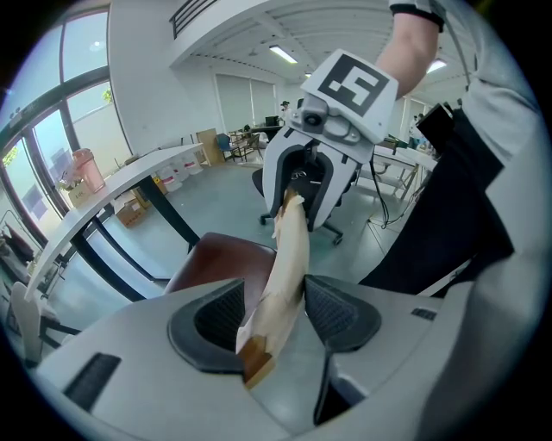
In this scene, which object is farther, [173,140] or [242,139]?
[242,139]

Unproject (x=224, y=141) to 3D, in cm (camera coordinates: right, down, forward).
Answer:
(-136.8, -211.5, 323.6)

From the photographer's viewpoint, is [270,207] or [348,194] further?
[348,194]

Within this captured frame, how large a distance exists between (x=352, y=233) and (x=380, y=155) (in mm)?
1124

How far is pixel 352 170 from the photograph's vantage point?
0.126 metres

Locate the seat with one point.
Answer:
(216, 263)

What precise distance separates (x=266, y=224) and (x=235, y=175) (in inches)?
53.86

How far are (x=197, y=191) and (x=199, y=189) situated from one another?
0.188 ft

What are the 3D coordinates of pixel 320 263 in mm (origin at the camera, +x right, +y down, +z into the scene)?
(330, 334, 852)

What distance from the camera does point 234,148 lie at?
333.3 cm

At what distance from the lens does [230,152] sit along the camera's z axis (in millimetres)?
3604

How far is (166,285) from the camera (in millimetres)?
756

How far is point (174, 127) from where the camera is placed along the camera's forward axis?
2099mm

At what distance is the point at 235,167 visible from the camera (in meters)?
2.443

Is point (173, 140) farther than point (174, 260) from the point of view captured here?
Yes

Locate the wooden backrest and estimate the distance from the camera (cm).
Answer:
(209,147), 290.7 cm

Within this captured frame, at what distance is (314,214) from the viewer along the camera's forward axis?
0.463 feet

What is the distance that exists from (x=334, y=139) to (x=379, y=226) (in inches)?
51.49

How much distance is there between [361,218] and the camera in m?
1.123
